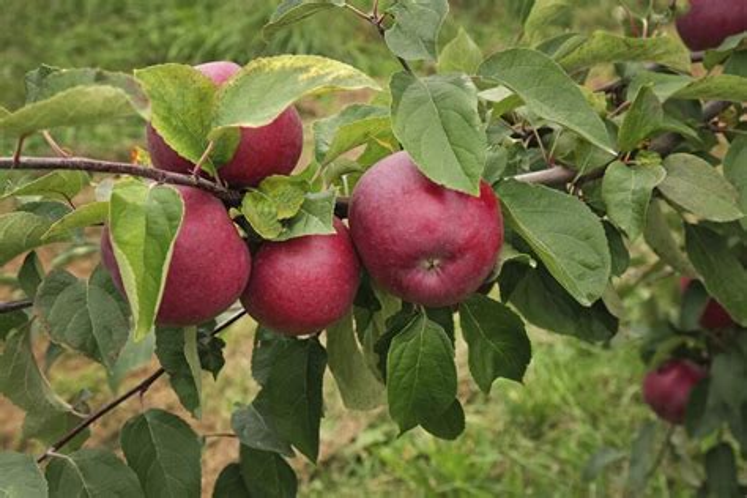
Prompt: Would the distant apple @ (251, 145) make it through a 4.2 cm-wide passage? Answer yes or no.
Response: No.

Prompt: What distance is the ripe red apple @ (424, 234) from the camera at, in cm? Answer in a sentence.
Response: Seen from the camera, the ripe red apple @ (424, 234) lies at a depth of 86.4 cm.

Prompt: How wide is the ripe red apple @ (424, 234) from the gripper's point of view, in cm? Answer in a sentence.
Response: The breadth of the ripe red apple @ (424, 234) is about 7.8 cm.

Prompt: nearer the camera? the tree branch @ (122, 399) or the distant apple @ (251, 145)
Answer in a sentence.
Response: Comparing the tree branch @ (122, 399) and the distant apple @ (251, 145), the smaller distance from the camera belongs to the distant apple.

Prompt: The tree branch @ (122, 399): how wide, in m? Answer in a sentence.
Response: A grasp on the tree branch @ (122, 399) requires a jaw opening of about 0.005 m.

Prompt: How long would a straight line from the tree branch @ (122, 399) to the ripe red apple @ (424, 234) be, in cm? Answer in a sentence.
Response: In the real scene, the tree branch @ (122, 399) and the ripe red apple @ (424, 234) are separated by 28.3 cm, point to point.

